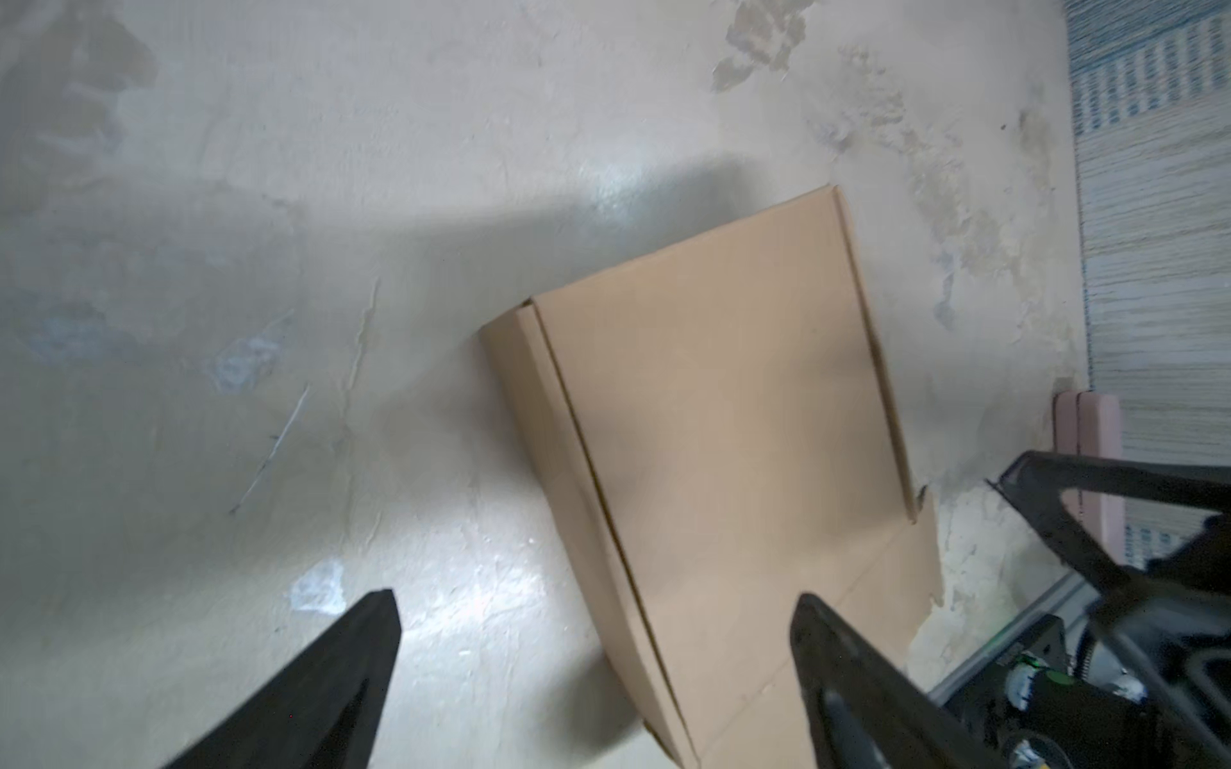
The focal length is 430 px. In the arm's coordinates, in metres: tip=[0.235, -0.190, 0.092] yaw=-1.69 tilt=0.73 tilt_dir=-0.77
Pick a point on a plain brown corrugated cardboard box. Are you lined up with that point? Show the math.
Plain brown corrugated cardboard box: pixel (694, 380)
Spot straight below the gripper: (497, 533)
Gap right in the picture ~ 0.051 m
Gap up in the picture ~ 0.053 m
Picture right, in the arm's axes = (cos(yaw), sin(yaw)) = (cos(-1.69), sin(-1.69)) = (-0.119, -0.993)
Picture up, in the arm's axes = (-sin(yaw), cos(yaw)) = (0.993, -0.119)
Move = gap right * picture right + gap up * picture up = 0.051 * (-0.119, -0.993) + 0.053 * (0.993, -0.119) = (0.047, -0.057) m
Goal = tip + move = (0.235, -0.190) + (0.047, -0.057) = (0.282, -0.247) m
Distance to move = sqrt(0.047**2 + (-0.057)**2) = 0.074 m
Lined up (within 0.02 m)? 0.074 >= 0.02, so no
